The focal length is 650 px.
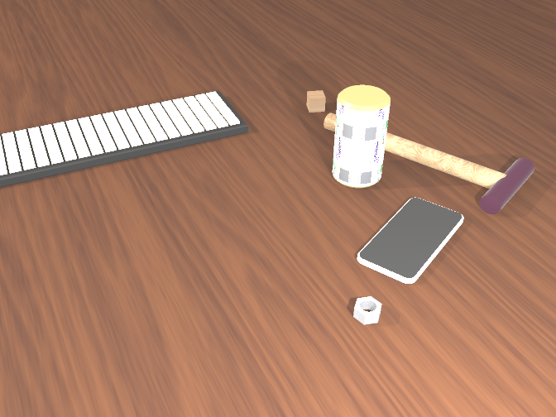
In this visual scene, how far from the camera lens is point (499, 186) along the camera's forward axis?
836 millimetres

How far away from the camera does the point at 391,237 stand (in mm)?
782

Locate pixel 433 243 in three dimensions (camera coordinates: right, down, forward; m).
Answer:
(0.181, 0.041, 0.773)

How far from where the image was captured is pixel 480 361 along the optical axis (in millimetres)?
643

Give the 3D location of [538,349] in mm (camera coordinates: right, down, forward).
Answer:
(255, 139, 657)

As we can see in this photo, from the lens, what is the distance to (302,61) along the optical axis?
120.1cm

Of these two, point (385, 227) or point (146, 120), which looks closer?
point (385, 227)

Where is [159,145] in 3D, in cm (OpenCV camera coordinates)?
(-17.2, -9.2, 93.9)

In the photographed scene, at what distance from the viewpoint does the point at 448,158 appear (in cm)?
89.1

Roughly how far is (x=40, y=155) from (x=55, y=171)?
37 millimetres

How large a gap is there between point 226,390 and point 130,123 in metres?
0.508

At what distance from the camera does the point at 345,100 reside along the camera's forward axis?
32.11 inches

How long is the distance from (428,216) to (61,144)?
0.522m

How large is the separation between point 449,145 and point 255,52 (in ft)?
1.462

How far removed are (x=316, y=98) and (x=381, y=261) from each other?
371 mm

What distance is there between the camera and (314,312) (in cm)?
69.3

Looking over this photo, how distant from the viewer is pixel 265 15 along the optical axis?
54.75 inches

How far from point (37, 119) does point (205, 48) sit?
372 millimetres

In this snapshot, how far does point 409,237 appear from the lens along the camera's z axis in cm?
78.2
